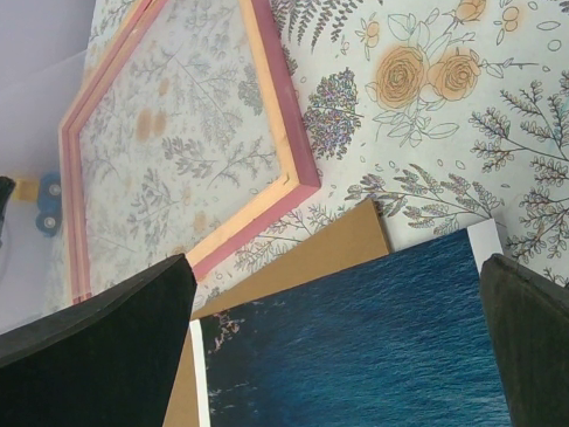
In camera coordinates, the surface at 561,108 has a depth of 23 cm.
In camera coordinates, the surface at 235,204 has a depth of 43 cm.
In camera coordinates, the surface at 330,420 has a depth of 32 cm.
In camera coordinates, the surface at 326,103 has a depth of 35 cm.
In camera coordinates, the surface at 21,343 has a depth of 9 cm.
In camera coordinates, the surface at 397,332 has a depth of 28 cm.
